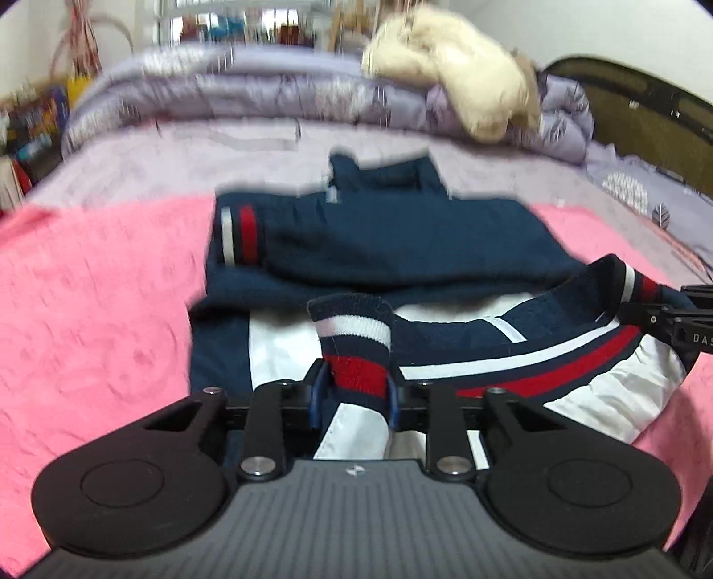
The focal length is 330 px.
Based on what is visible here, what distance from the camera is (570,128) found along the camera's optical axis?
0.88 meters

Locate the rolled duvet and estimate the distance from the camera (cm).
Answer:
(250, 89), 71.2 cm

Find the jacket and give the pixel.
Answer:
[401, 241]

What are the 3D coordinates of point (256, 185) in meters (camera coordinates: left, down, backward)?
(0.153, -0.157, -0.468)

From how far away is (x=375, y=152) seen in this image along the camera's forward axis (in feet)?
2.18

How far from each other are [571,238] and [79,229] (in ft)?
2.50

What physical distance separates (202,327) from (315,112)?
74.4cm

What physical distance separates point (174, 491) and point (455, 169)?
0.73 meters

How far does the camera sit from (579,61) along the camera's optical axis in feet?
3.32

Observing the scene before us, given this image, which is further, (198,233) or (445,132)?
(445,132)

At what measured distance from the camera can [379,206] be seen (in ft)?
1.17

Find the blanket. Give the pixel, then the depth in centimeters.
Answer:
(98, 312), 22.6 centimeters

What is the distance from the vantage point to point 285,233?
26.8 centimetres

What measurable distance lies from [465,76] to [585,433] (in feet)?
3.02

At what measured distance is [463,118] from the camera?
0.75 metres

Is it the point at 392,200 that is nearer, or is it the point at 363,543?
the point at 363,543

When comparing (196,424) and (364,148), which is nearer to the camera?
(196,424)

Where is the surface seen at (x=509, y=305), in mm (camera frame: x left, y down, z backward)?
(-141, 15, -291)

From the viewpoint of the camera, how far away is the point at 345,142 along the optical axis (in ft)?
2.29

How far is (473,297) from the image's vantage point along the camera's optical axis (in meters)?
0.28
